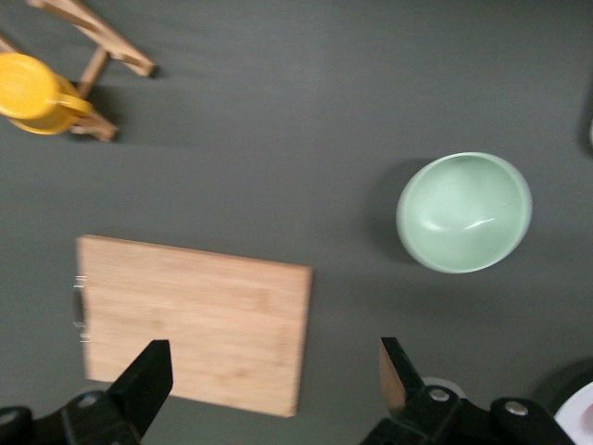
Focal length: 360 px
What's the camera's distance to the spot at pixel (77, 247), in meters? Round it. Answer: 0.53 meters.
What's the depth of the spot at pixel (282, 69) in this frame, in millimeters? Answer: 430 millimeters.
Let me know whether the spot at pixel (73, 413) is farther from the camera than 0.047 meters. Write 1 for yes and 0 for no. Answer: 1
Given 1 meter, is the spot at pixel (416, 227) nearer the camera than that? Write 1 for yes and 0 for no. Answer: 1
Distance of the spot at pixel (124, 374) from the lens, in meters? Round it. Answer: 0.12 meters.
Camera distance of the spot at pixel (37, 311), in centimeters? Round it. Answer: 56 centimeters.
